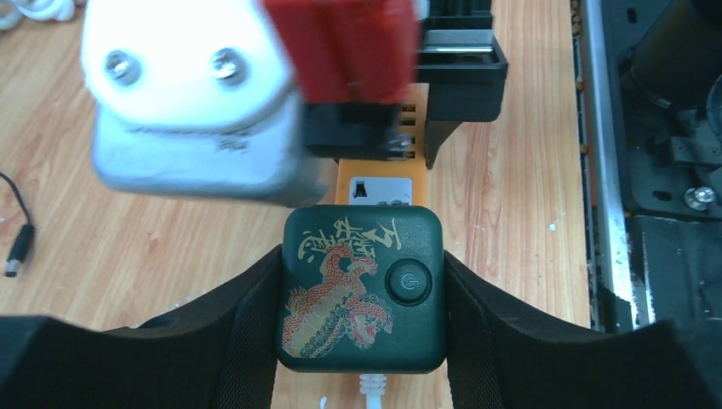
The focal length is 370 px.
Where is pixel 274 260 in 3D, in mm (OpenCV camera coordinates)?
(-30, 17, 119)

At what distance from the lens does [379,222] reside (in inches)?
4.74

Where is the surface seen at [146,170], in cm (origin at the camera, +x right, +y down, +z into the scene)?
(-4.0, -0.7, 6.5)

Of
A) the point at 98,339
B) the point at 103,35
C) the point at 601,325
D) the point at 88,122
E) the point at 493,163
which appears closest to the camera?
the point at 98,339

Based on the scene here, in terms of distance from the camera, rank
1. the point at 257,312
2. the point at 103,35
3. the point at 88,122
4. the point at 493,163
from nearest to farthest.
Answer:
the point at 103,35
the point at 257,312
the point at 493,163
the point at 88,122

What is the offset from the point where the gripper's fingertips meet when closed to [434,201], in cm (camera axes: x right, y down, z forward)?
(4.3, -2.3, 8.0)

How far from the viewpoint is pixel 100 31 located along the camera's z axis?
63mm

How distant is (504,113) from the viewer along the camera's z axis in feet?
0.824

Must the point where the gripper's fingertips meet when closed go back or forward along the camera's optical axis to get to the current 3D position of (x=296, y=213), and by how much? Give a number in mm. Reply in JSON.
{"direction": "back", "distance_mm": 26}

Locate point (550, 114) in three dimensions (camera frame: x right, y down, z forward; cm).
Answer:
(12.5, -6.4, 24.9)

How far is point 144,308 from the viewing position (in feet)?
0.701

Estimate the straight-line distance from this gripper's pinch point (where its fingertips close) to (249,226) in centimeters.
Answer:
10.9

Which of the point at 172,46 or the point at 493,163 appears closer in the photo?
the point at 172,46

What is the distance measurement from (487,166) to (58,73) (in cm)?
33.4

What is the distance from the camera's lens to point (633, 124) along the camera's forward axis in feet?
0.773

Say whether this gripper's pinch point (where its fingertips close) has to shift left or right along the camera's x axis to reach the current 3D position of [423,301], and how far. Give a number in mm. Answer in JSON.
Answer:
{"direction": "right", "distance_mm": 18}

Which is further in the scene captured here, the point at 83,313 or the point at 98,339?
the point at 83,313

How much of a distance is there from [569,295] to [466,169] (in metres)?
0.094

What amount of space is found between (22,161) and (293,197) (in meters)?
0.297

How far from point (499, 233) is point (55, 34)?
1.254 feet

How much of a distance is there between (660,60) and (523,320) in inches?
9.10

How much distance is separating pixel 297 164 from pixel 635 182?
0.235m

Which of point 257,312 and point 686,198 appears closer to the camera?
point 257,312

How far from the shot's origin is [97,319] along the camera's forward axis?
0.699ft

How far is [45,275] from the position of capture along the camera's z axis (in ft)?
0.736

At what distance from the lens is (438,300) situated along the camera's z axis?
0.113 metres

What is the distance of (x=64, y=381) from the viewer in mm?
38
